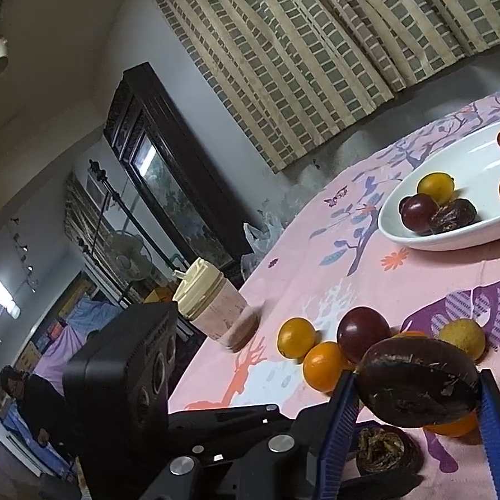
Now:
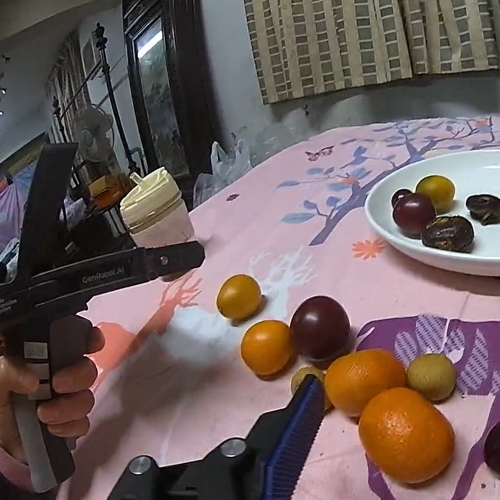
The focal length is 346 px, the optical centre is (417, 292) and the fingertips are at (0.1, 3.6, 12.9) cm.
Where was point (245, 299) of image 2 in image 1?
[301, 337]
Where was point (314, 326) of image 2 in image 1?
[355, 334]
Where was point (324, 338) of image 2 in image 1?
[367, 342]
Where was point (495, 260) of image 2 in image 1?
[493, 221]
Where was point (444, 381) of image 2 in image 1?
[471, 339]
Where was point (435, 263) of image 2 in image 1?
[449, 247]
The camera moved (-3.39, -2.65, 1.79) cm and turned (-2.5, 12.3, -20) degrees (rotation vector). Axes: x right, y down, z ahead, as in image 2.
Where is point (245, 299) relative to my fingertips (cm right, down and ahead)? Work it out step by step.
Match in image 1: (301, 337)
Lens distortion: too large to triangulate
Depth by eye ~ 25.5 cm
Right of the camera ~ -13.9 cm
Down from the camera ~ 0.6 cm
Offset = (right, down, depth) - fingertips = (-13.9, 0.6, 25.5) - (0.1, 3.6, 12.9) = (-14.0, -3.0, 12.6) cm
Between the fingers? no
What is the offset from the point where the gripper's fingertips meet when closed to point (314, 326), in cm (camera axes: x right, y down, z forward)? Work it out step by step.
Match in image 1: (355, 334)
Lens distortion: small
With the camera's turn undone = (355, 334) rotated by (2.5, -12.3, 20) degrees = (267, 283)
Shift in x = 267 - 314 = -47 px
Pixels from centre = 267 - 417 = -150 px
Depth = (focal length * move right - pixels from centre * move ahead) / shift = (346 * (-3.39) - (-150) * 1.79) / (-47) = (-1172.94 - (-268.5)) / (-47) = -904.44 / (-47) = 19.2 cm
Right of the camera ~ -5.9 cm
Down from the camera ~ 2.0 cm
Offset = (right, down, depth) - fingertips = (-5.9, 2.0, 19.2) - (0.1, 3.6, 12.9) = (-6.0, -1.6, 6.3) cm
Between the fingers? no
